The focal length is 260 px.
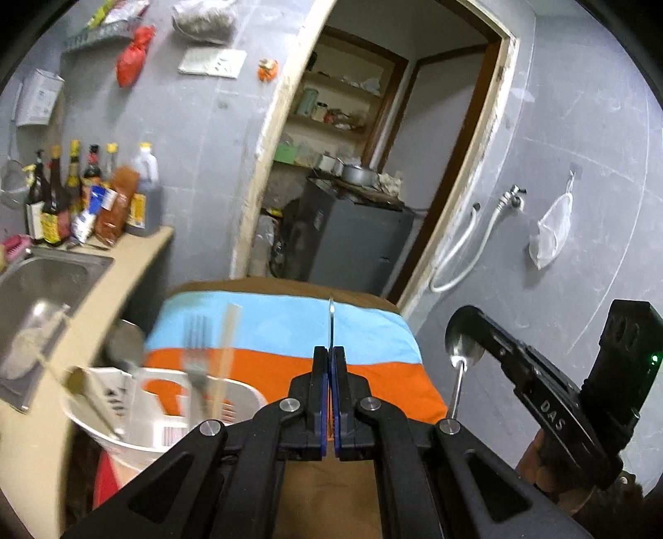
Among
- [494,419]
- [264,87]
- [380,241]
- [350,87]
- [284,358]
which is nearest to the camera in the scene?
[284,358]

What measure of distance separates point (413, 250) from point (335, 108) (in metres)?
1.442

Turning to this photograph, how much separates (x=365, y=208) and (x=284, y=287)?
783 mm

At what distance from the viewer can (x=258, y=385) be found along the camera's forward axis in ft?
1.108

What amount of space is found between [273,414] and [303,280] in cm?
133.3

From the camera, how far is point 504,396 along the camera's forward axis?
2.178 ft

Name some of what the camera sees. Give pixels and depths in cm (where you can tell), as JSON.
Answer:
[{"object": "white utensil caddy", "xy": [165, 419], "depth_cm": 22.0}, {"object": "striped cloth", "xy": [290, 331], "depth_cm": 44.8}, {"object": "fork", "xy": [196, 352], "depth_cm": 19.4}, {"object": "spoon", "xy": [462, 352], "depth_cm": 16.3}, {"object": "thin metal utensil", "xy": [330, 323]}]

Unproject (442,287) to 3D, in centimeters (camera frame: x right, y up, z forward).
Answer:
(45.0, 0.4, 93.5)

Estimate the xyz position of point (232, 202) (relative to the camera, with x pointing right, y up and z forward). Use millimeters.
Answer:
(-276, 250, 674)

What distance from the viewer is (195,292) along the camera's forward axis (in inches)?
17.82

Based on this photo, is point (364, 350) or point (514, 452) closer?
point (364, 350)

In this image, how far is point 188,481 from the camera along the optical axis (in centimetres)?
4.2

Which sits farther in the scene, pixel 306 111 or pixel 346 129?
pixel 346 129

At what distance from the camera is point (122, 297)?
0.369m

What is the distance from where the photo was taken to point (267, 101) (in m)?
0.535

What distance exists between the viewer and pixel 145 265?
1.551 feet

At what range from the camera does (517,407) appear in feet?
1.977

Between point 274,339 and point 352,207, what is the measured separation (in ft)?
2.917
